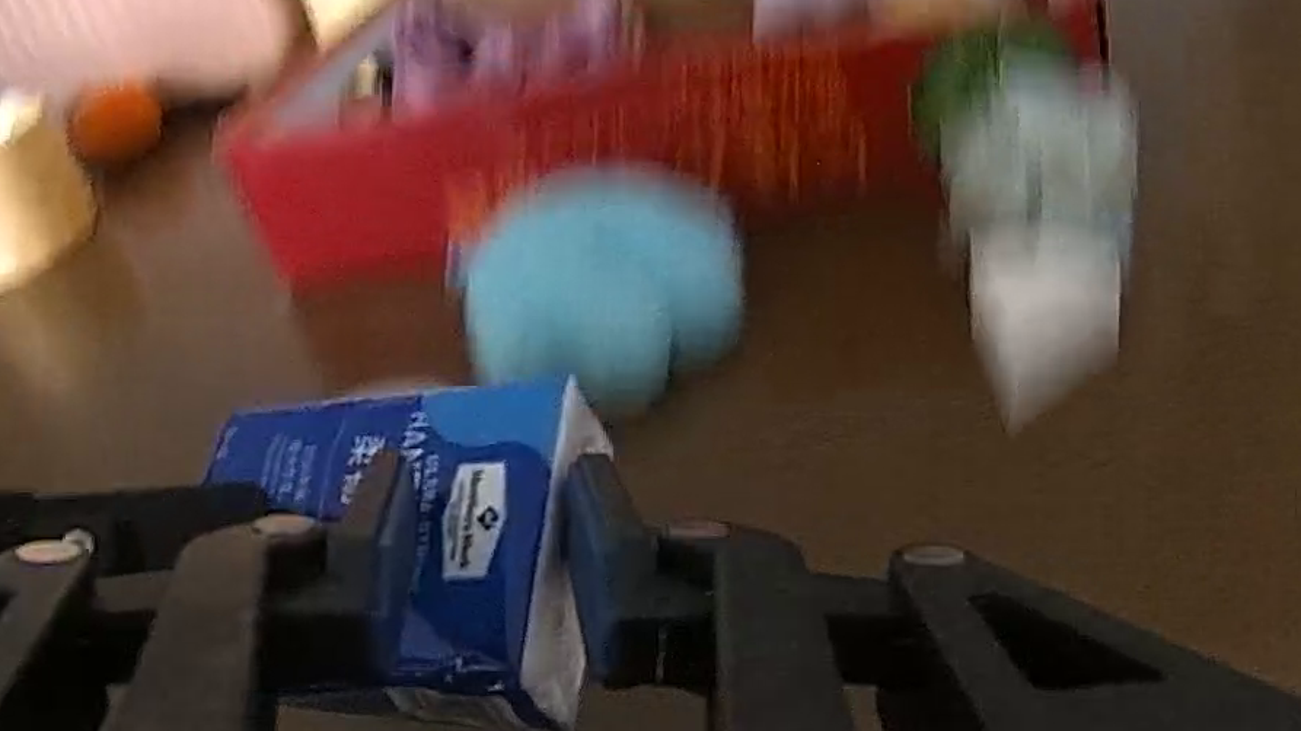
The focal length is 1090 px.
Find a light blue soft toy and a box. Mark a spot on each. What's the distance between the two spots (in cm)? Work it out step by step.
Light blue soft toy: pixel (602, 275), depth ≈ 30.6 cm
Box: pixel (796, 124), depth ≈ 33.4 cm
Offset across the image ≈ 8.0 cm
Depth offset = 33.4 - 30.6 = 2.8 cm
Distance = √(offset across the image² + depth offset²) = √(8.0² + 2.8²) = 8.5 cm
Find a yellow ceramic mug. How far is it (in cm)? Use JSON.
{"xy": [3, 195], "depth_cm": 55.4}
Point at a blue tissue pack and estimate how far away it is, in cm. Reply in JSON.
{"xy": [488, 650], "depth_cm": 12.0}
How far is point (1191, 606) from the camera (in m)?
0.173
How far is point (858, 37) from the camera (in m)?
0.314
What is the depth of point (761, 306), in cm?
32.2
